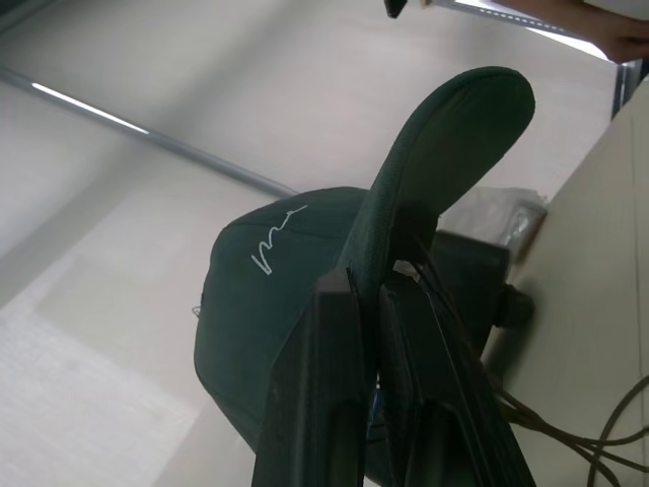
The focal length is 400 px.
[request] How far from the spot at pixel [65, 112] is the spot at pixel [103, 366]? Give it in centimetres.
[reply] 71.5 centimetres
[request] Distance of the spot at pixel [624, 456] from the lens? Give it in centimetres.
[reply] 27.8 centimetres
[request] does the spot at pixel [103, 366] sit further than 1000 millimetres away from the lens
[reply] no
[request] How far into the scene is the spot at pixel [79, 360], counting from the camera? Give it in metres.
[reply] 0.750 metres
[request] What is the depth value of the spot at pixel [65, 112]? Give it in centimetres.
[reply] 105.5 centimetres
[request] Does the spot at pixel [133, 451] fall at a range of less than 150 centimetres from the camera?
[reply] yes
